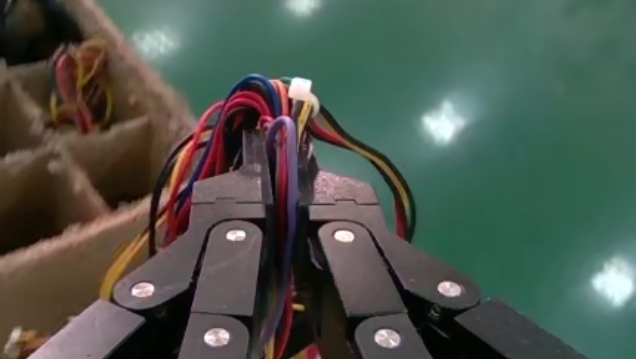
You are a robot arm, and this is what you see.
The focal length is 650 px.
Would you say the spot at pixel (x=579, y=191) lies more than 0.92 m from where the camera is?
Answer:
Yes.
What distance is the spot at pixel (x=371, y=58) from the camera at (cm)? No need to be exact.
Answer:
229
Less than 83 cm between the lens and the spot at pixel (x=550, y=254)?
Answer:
No.
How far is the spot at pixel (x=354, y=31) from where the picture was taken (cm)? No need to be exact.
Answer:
236
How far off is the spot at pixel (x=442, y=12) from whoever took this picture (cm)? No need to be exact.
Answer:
266
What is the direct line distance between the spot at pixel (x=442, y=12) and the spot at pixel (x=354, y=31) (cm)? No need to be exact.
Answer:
50
